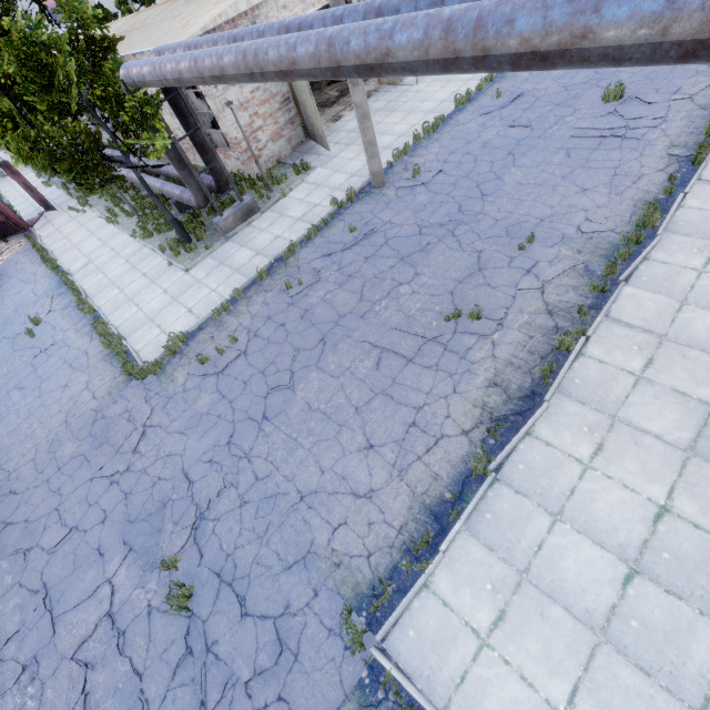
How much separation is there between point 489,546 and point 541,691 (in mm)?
1620

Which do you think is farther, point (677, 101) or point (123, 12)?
point (123, 12)

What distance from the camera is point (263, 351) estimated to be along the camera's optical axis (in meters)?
9.30

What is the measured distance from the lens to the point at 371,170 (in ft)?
40.0

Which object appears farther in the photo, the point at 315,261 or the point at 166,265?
the point at 166,265

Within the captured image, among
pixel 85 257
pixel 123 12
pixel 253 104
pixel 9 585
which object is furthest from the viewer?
pixel 123 12

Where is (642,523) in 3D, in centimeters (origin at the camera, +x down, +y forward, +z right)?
(239, 504, 409)

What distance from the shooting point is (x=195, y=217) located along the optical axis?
571 inches

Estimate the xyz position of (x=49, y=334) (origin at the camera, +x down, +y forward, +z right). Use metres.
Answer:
(-0.75, 12.94, -11.14)

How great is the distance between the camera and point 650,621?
445cm

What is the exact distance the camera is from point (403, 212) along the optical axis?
1133 centimetres

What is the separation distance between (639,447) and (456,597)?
12.1 feet

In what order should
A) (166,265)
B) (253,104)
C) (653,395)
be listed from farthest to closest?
(253,104) > (166,265) > (653,395)

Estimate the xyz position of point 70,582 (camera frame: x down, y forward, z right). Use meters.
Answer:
(4.41, 6.87, -5.51)

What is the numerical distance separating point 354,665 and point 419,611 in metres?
1.15

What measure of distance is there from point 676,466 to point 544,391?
208 cm

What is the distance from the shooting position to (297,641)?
533 cm

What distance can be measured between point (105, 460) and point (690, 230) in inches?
567

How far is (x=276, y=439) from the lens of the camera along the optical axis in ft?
24.8

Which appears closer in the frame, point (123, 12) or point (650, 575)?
point (650, 575)

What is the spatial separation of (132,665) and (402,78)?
2357 centimetres

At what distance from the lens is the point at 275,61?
5.61 m

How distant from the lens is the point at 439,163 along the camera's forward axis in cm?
1241
